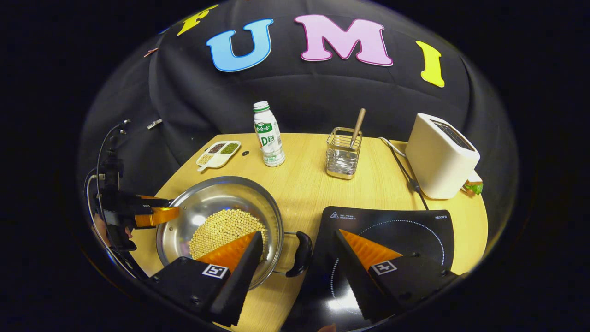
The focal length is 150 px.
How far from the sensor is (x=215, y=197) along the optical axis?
27.5 cm

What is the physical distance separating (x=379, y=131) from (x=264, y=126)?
21.81 inches

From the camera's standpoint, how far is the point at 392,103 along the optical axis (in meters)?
0.503

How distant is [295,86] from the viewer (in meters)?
0.564

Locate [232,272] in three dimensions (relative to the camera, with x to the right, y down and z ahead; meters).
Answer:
(-0.043, 0.078, 0.069)

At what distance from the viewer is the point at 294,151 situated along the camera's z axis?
1.615 ft

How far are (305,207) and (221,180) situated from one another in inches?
7.29

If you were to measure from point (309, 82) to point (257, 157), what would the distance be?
1.396ft

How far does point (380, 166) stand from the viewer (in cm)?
38.5

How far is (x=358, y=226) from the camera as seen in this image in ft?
0.675

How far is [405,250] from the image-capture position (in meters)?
0.148

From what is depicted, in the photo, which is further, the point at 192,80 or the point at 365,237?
the point at 192,80

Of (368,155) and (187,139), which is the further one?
(187,139)

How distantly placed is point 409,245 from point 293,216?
0.232 meters

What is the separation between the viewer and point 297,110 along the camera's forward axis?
63.9 cm

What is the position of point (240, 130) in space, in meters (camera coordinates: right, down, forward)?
(-0.296, -0.236, 0.729)

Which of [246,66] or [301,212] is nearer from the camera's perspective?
[301,212]

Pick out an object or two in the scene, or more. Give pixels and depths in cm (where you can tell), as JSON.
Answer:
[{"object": "sandwich", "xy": [472, 186]}, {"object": "wooden stick", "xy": [358, 125], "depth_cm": 35.0}, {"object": "white toaster", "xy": [440, 154]}, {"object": "pot", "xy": [216, 193], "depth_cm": 27.5}, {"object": "black induction cooktop", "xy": [405, 226], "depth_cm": 18.3}, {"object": "white bottle", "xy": [268, 133], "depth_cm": 36.0}]
